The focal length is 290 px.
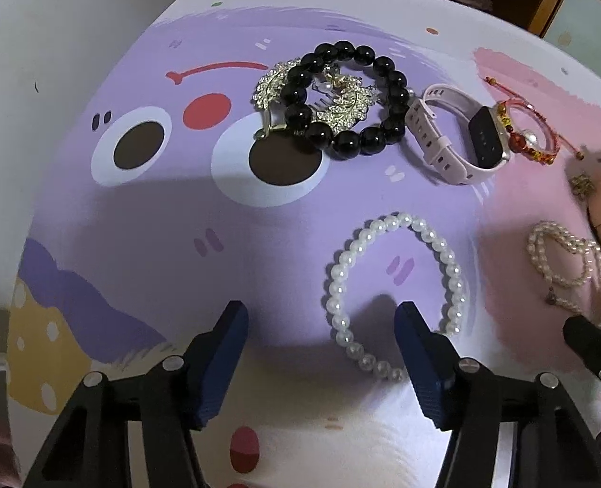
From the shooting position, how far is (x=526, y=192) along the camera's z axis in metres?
0.147

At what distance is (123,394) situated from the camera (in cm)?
6.6

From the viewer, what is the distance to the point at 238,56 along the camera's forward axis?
0.628ft

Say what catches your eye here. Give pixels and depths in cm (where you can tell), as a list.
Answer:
- printed worktop [154,221]: 14.6 cm
- pink silicone smartwatch [457,140]: 16.0 cm
- round-bead pearl bracelet [395,278]
- rhinestone brooch [272,88]: 16.7 cm
- glossy black bead bracelet [348,102]

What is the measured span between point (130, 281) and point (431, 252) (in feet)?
0.517

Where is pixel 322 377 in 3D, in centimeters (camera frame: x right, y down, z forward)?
(0.9, 5.9, 12.0)

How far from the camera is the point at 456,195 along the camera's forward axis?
147 mm

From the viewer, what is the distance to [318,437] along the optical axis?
110mm

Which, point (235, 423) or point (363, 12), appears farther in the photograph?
point (363, 12)

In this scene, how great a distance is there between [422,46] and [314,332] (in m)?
0.246

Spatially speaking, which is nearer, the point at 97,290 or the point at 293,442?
the point at 293,442

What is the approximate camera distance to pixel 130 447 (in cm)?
10.6

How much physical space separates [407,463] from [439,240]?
11.4 centimetres

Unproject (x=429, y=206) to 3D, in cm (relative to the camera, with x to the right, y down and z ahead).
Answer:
(6.9, -2.0, 14.5)

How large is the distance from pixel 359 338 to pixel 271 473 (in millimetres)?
79

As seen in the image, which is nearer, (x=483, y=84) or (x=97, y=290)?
(x=97, y=290)

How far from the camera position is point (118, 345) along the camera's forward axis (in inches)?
4.91

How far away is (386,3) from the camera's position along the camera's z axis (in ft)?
0.742
